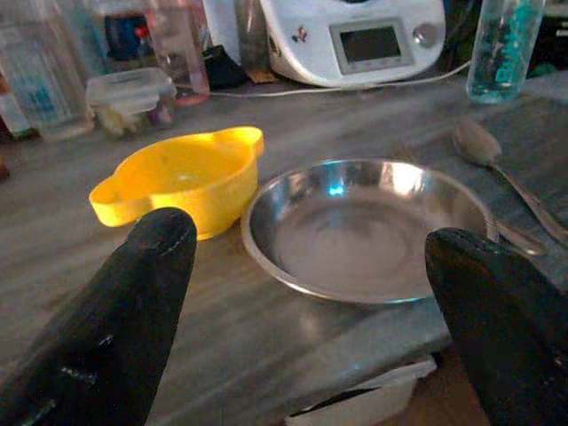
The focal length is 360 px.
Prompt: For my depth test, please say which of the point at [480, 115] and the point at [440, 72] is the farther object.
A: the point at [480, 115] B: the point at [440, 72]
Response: B

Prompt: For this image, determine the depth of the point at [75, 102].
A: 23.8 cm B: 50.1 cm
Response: B

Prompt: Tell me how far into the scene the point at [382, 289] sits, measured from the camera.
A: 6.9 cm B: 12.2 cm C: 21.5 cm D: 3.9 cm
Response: C

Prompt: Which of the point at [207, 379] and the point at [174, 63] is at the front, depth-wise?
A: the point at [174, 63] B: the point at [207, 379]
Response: B

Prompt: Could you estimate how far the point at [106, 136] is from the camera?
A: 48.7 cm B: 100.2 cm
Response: A

